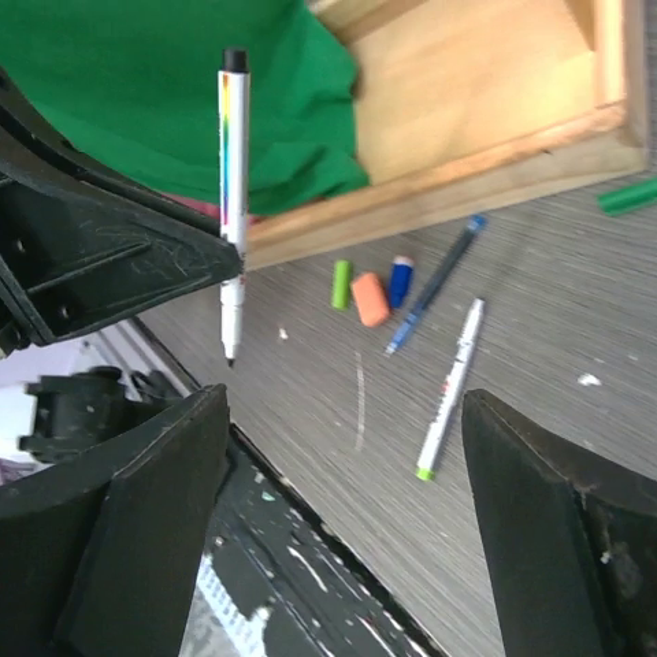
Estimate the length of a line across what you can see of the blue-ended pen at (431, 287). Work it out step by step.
Physical size ≈ 12.4 cm
Edges: (387, 354), (481, 216)
Apparent size = √((481 − 387)² + (354 − 216)²) = 167 px
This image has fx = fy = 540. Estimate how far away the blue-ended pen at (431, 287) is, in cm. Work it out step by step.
Distance from the camera = focal length × physical size ÷ apparent size = 540 × 12.4 ÷ 167 = 40.1 cm
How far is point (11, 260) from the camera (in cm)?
19.5
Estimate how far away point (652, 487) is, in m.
0.078
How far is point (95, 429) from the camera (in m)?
0.458
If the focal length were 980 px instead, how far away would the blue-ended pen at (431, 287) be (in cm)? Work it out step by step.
Distance from the camera = focal length × physical size ÷ apparent size = 980 × 12.4 ÷ 167 = 72.8 cm
